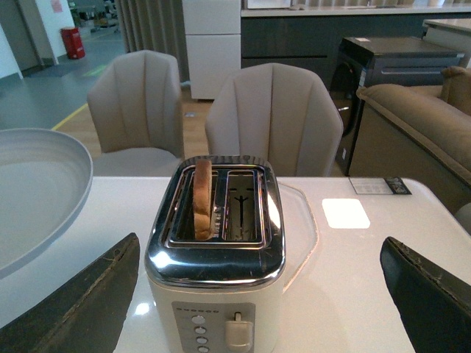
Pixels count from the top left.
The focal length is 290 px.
the toaster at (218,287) z-depth: 27.0 cm
required lateral move for the bread: left
gripper-frame vertical shift to the toaster: down: 15.1 cm
jaw tip to the plate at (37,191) distance: 28.5 cm
sideways alignment to the toaster: left: 2.4 cm
TCP approach distance the bread: 19.9 cm
